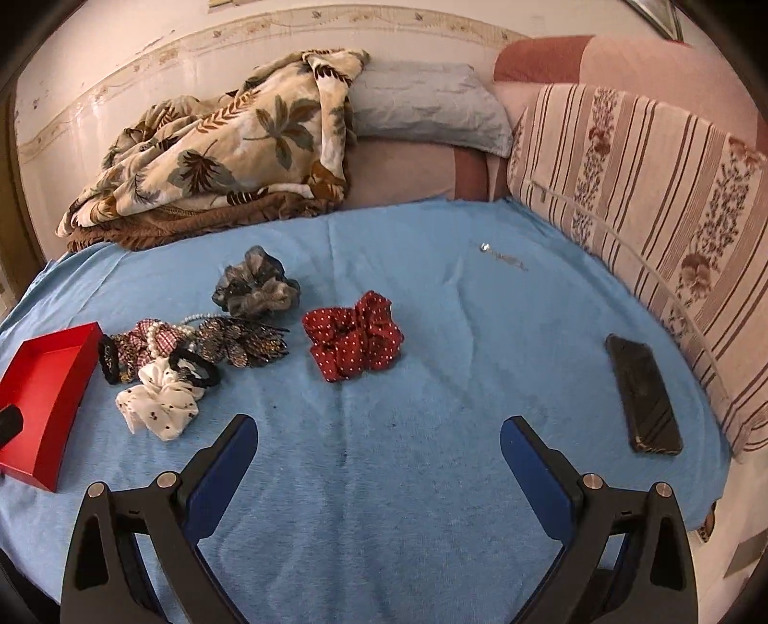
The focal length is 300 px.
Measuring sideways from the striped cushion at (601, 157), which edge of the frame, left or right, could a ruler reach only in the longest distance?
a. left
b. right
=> a
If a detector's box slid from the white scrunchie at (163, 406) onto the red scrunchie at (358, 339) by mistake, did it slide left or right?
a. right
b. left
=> a
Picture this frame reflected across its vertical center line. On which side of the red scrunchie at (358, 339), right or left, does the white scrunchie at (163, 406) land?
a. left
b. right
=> b
